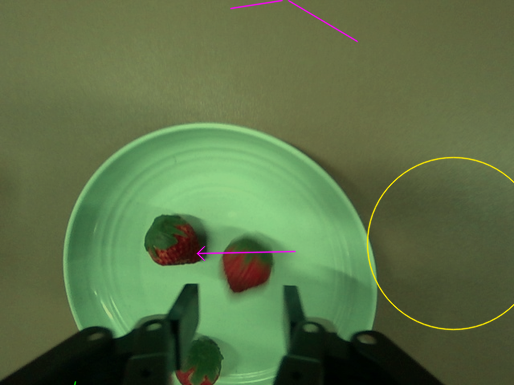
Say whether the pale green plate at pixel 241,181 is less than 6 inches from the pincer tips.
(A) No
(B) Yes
B
